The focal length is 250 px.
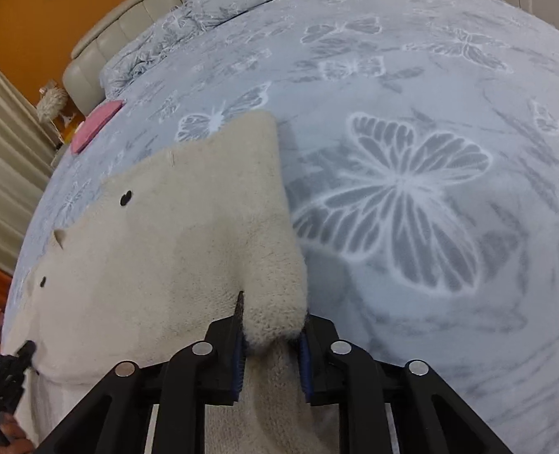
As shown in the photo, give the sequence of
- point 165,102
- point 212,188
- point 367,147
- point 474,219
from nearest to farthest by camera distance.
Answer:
point 474,219
point 367,147
point 212,188
point 165,102

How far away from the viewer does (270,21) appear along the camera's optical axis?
1.656ft

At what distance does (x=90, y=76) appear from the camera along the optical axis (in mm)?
1032

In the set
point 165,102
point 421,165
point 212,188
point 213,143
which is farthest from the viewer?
point 165,102

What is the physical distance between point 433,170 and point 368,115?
71 millimetres

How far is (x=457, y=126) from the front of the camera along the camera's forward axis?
136mm

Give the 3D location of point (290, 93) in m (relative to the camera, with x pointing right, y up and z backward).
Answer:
(0.012, 0.132, -0.230)

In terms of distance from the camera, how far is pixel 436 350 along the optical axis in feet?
0.274

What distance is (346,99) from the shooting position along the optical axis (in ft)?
0.634

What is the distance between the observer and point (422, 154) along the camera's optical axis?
0.136 meters

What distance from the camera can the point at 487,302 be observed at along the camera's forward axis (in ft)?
0.272

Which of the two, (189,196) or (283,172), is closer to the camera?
(283,172)

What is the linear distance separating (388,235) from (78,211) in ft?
1.451

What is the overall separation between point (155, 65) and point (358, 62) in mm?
1038

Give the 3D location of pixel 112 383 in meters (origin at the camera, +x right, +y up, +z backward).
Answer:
(-0.050, -0.046, -0.054)

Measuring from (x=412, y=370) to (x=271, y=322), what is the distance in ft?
0.179

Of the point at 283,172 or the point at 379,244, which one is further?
the point at 283,172

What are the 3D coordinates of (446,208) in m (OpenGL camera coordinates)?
(0.087, 0.010, -0.114)

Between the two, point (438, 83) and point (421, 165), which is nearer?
point (421, 165)

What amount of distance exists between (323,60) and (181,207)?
0.228 meters

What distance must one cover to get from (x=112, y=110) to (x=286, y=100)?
2.388 ft

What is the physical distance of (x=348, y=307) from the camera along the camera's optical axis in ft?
0.360

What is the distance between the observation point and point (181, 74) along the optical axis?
1.644 feet
